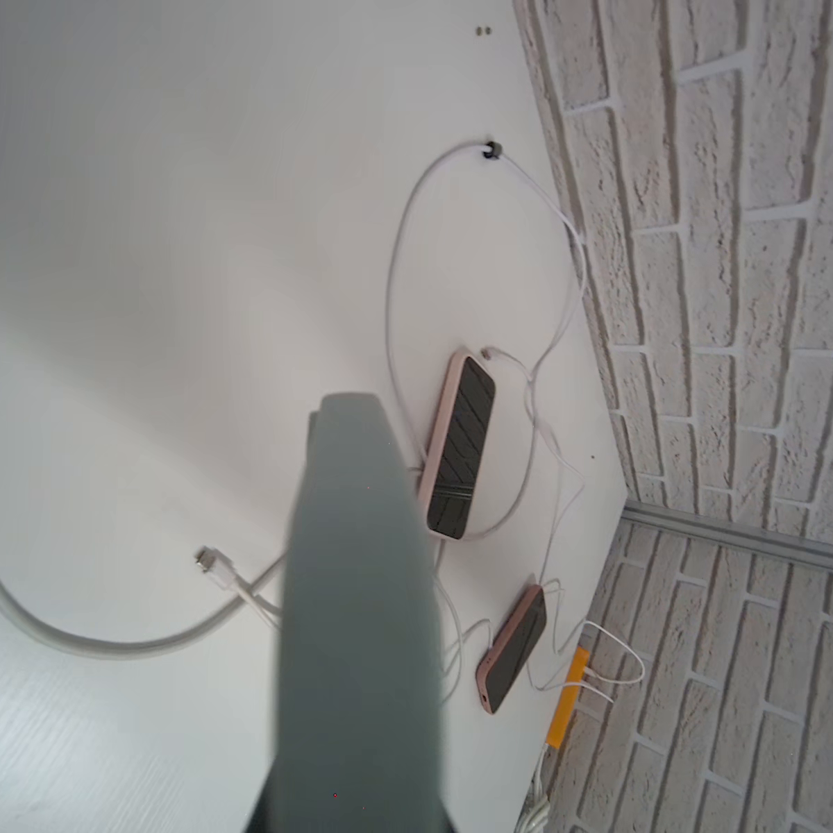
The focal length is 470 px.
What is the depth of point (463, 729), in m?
0.523
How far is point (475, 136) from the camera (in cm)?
39.6
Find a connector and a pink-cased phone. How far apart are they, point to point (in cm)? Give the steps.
Connector: pixel (216, 565), depth ~ 27.2 cm
Pink-cased phone: pixel (461, 354), depth ~ 40.9 cm
Difference in the image plane ~ 22.0 cm
Depth difference = 40.9 - 27.2 = 13.7 cm
Distance = sqrt(difference in the image plane**2 + depth difference**2) = sqrt(22.0**2 + 13.7**2) = 25.9 cm
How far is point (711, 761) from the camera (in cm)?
65.9
